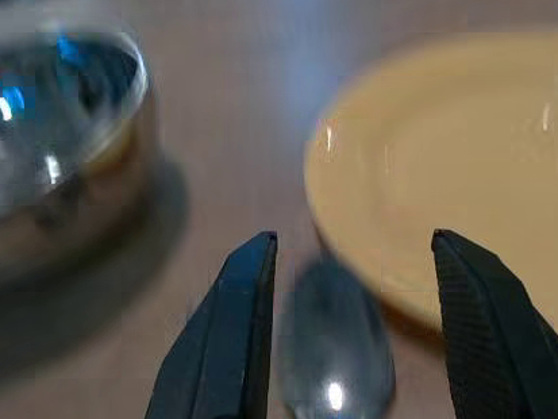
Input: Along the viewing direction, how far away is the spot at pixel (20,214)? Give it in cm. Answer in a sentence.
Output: The spot at pixel (20,214) lies at roughly 18.4 cm from the camera.
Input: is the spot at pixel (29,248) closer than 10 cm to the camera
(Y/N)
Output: N.
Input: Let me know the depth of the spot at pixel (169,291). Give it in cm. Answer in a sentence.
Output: The estimated depth of the spot at pixel (169,291) from the camera is 21.8 cm.
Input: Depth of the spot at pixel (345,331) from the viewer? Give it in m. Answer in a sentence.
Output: The distance between the lens and the spot at pixel (345,331) is 0.173 m.
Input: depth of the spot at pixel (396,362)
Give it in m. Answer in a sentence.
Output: Seen from the camera, the spot at pixel (396,362) lies at a depth of 0.174 m.
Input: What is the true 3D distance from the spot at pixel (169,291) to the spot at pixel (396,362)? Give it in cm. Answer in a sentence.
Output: The actual distance between the spot at pixel (169,291) and the spot at pixel (396,362) is close to 9.3 cm.
